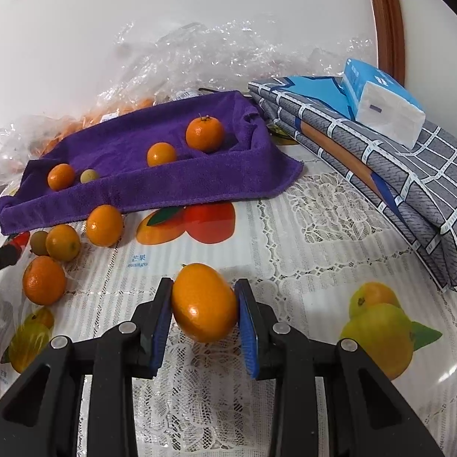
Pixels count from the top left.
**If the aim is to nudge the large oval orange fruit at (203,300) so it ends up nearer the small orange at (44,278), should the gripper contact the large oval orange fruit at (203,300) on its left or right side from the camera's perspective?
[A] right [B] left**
[A] right

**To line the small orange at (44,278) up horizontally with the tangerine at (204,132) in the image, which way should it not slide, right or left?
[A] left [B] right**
[A] left

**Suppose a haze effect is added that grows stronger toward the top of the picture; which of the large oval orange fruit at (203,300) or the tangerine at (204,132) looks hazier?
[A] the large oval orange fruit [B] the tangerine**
[B] the tangerine

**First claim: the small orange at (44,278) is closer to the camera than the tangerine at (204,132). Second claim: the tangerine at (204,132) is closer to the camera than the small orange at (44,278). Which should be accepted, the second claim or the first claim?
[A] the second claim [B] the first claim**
[B] the first claim

